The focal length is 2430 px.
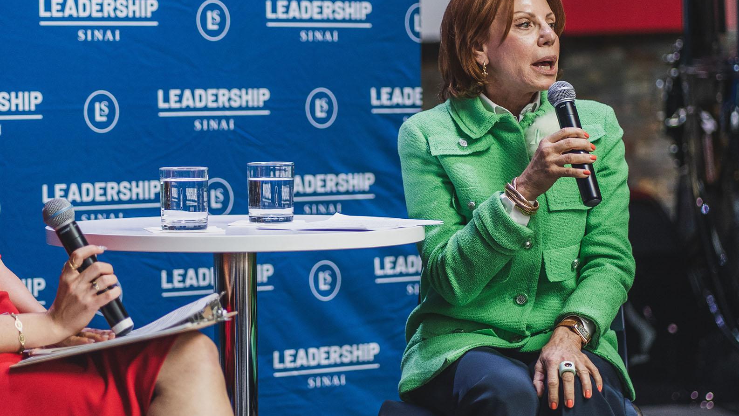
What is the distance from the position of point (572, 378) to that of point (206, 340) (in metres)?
0.68

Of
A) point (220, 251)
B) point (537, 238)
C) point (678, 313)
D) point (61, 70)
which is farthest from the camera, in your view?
point (678, 313)

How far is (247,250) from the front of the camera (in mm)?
3834

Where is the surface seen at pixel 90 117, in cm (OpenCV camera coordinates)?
(-69, -22, 601)

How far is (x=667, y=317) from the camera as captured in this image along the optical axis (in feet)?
23.2

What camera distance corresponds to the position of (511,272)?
4.63 m

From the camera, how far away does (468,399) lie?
13.9ft

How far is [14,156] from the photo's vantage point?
5881mm

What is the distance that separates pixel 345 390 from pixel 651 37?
27.6ft

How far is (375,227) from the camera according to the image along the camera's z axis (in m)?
4.24

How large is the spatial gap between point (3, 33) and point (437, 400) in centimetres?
183

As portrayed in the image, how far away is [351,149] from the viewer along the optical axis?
6502 mm

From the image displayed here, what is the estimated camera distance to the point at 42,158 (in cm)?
593

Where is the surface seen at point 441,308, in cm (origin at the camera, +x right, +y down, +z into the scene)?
(14, 20, 471)

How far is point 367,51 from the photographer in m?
6.55

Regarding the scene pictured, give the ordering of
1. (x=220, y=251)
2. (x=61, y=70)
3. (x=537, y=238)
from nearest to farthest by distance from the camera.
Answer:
(x=220, y=251), (x=537, y=238), (x=61, y=70)

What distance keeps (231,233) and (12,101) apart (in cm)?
194

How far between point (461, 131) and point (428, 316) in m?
0.37

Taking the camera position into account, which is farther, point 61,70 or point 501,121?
point 61,70

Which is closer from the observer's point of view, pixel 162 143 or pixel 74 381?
pixel 74 381

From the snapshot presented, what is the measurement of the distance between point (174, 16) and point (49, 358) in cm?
241

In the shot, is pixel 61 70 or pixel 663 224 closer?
pixel 61 70

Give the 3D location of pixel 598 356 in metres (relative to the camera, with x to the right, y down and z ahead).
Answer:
(0.43, 0.28, 4.53)
